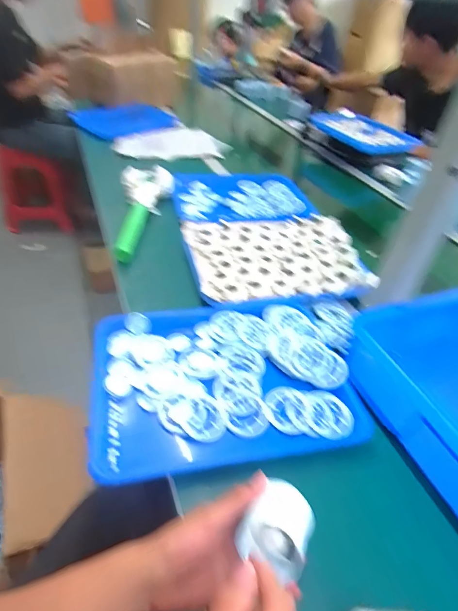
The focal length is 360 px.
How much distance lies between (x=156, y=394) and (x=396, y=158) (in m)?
1.18

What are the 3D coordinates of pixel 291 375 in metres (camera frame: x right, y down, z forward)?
(0.087, 0.097, 0.506)

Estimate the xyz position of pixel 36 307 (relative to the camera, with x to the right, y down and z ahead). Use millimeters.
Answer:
(-1028, 12, 1932)

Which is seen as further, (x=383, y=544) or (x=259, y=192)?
(x=259, y=192)

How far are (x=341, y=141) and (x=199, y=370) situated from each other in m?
1.16

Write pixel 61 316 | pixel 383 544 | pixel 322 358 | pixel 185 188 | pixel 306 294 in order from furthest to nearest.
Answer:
pixel 61 316
pixel 185 188
pixel 306 294
pixel 322 358
pixel 383 544

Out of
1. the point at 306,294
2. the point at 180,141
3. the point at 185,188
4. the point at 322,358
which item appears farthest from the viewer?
the point at 180,141

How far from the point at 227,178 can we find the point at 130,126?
654mm

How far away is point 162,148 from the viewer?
135.5 cm

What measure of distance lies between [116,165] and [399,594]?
1322 mm

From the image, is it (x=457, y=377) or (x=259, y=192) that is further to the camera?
(x=259, y=192)

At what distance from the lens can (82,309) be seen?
1.88 metres

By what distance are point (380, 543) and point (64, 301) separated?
1.88 meters

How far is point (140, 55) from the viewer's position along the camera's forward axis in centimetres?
157.4

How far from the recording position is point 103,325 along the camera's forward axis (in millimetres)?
562

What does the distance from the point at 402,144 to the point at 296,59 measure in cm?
121.3

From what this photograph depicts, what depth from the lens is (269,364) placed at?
52.2 cm

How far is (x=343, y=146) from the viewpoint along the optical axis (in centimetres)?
136.6

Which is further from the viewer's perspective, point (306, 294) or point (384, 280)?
point (306, 294)

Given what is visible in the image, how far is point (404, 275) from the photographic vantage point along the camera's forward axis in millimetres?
527

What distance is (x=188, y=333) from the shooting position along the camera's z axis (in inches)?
22.20

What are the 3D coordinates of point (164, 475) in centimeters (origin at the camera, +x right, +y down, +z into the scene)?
(-6.8, 17.9, 38.3)

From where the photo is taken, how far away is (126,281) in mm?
1783
